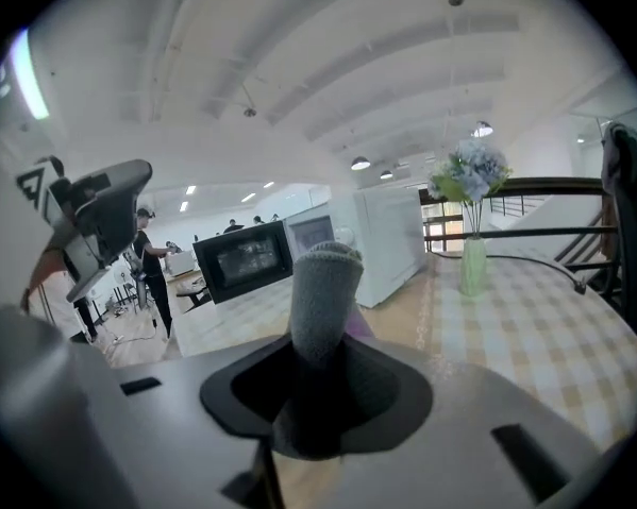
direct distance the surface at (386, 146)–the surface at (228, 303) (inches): 260.7
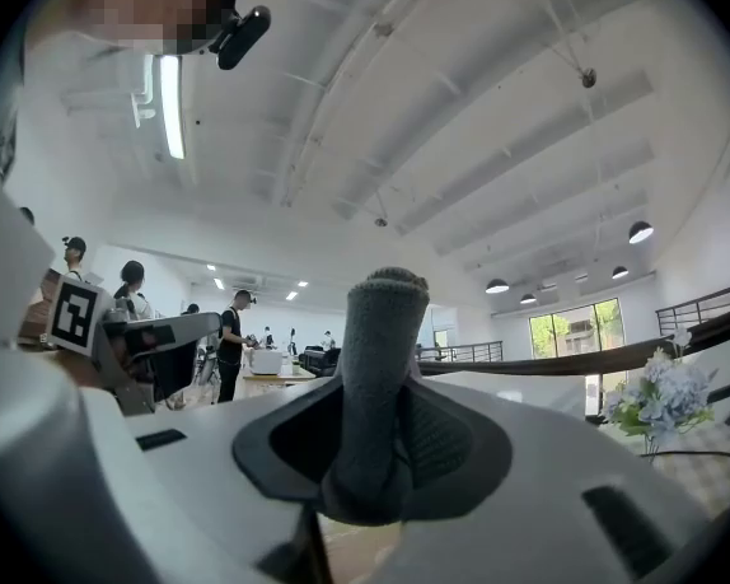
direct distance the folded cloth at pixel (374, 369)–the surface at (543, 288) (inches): 269.0
